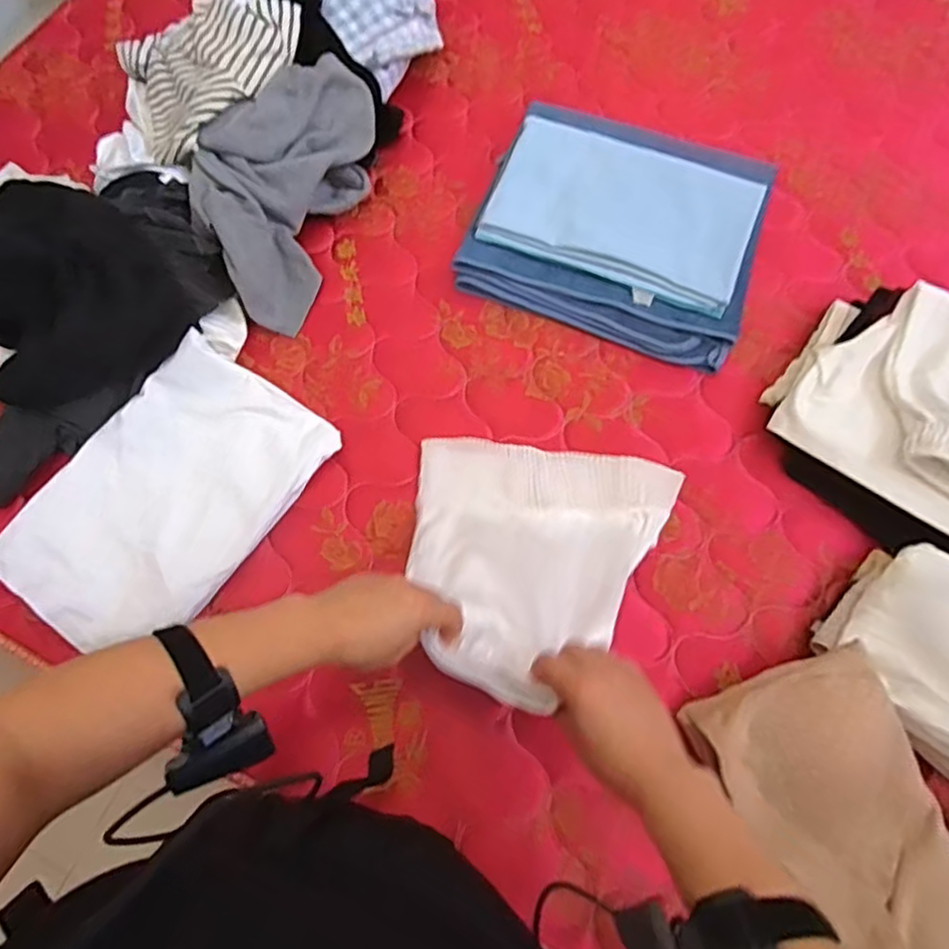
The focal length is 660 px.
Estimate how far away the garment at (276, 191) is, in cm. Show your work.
Edge pixels: (361, 79), (246, 315)
Real size ≈ 34.5 cm
Size in pixels = √((361 − 246)² + (315 − 79)²) = 263 px
Distance from the camera = focal length × real size / size in pixels = 660 × 34.5 / 263 = 86.6 cm
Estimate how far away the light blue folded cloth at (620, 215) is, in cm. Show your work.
Edge pixels: (500, 170), (746, 253)
Real size ≈ 32.9 cm
Size in pixels = √((746 − 500)² + (253 − 170)²) = 260 px
Distance from the camera = focal length × real size / size in pixels = 660 × 32.9 / 260 = 83.5 cm
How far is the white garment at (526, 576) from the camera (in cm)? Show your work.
Edge pixels: (417, 486), (682, 486)
Real size ≈ 25.6 cm
Size in pixels = 682 − 417 = 265 px
Distance from the camera = focal length × real size / size in pixels = 660 × 25.6 / 265 = 63.8 cm
